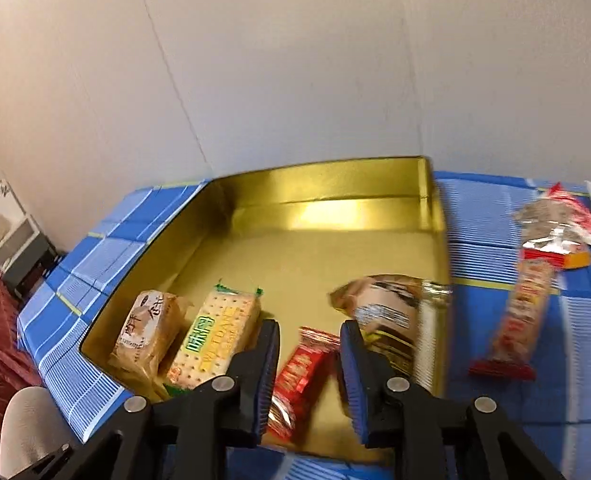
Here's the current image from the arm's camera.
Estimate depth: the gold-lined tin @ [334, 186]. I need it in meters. 0.329 m
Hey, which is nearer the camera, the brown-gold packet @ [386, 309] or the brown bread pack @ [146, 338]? The brown-gold packet
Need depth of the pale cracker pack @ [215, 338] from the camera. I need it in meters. 0.202 m
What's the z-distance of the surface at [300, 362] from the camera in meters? 0.171 m
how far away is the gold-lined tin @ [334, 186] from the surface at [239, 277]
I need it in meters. 0.147 m
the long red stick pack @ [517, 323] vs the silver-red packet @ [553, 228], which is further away The silver-red packet
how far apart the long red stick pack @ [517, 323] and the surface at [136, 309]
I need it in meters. 0.297 m
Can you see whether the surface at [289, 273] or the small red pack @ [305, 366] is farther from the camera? The surface at [289, 273]
